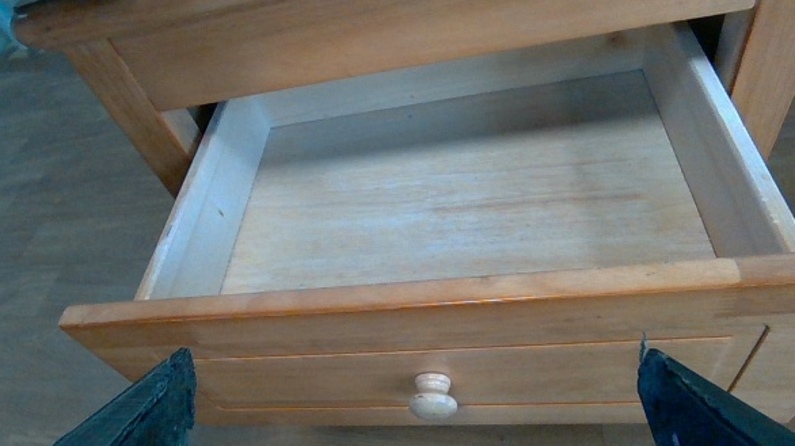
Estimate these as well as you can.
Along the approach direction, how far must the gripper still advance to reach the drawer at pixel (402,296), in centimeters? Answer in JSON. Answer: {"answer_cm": 11.9}
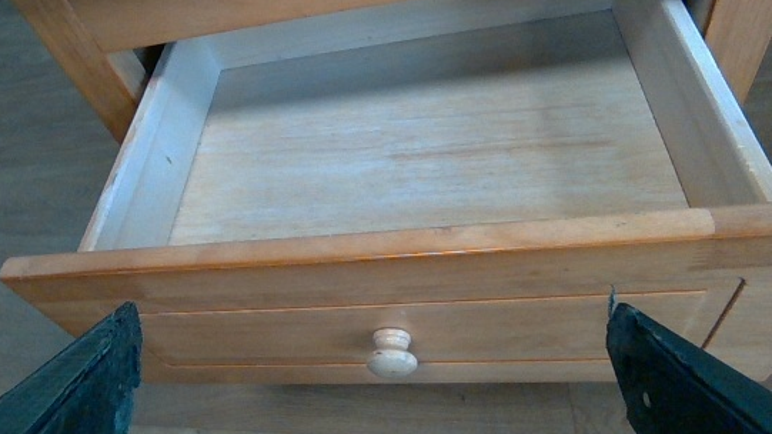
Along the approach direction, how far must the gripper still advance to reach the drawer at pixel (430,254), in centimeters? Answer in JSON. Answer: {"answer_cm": 11.0}
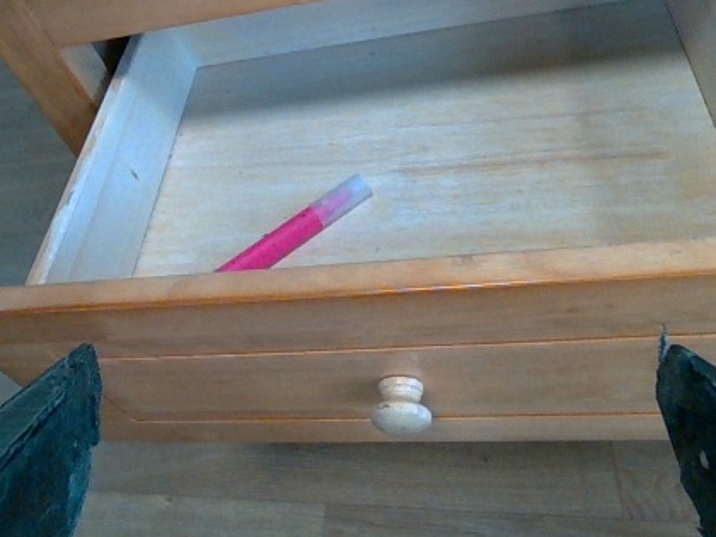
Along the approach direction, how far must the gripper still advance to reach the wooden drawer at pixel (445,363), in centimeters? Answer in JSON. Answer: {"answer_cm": 12.7}
